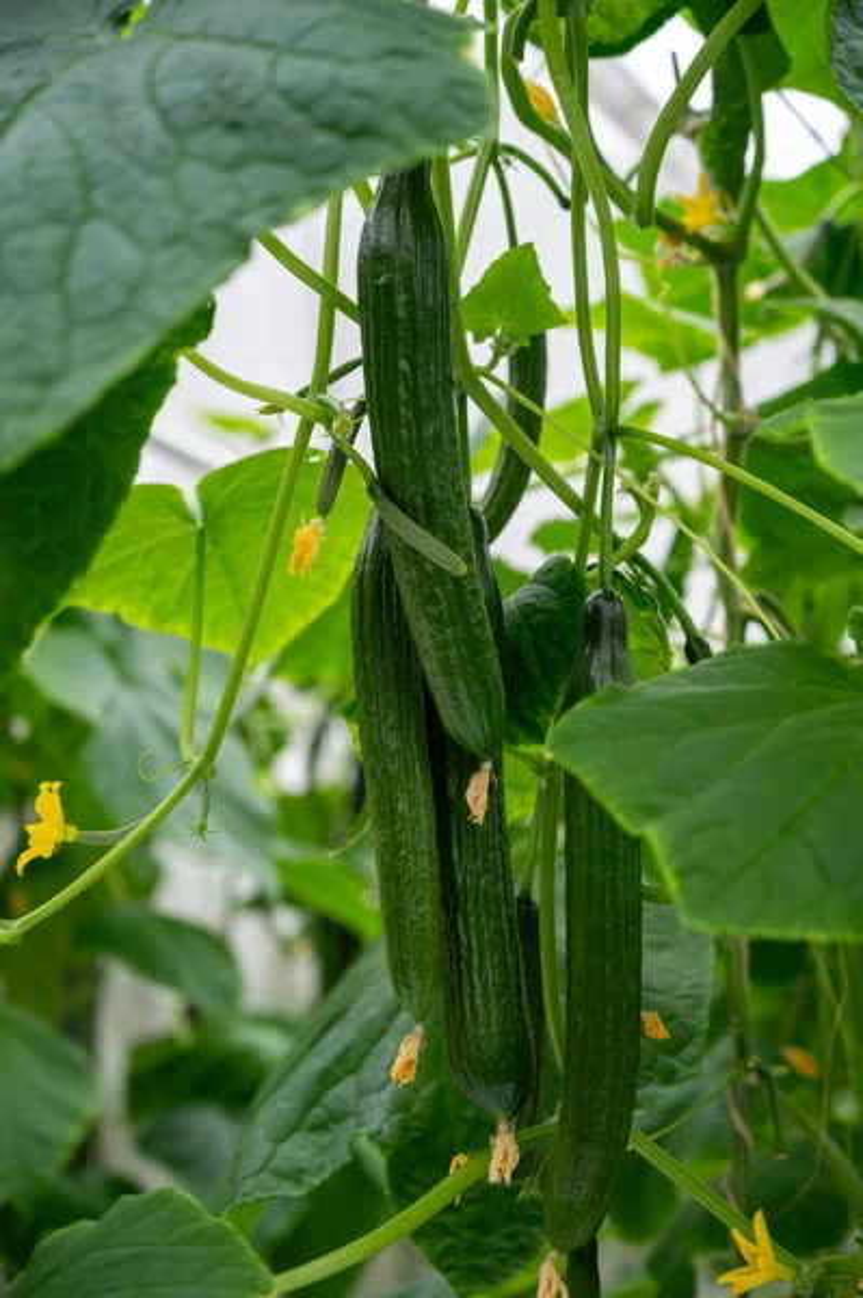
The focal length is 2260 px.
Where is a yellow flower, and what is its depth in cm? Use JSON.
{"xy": [46, 827], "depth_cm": 101.5}
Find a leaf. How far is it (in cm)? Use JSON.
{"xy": [226, 554], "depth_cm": 137.6}
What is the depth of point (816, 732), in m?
0.913
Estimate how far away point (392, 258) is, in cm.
91.2
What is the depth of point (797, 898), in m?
0.842
